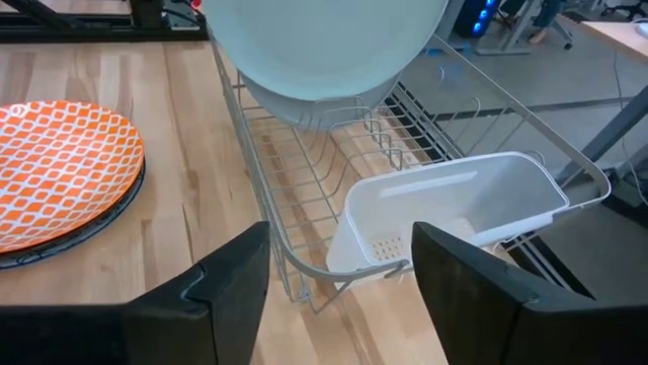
The orange-patterned plate @ (71, 143) lies to the gripper's left.
Looking down the gripper's axis, the fingertips are behind the orange-patterned plate @ (71, 143) by 272 mm.
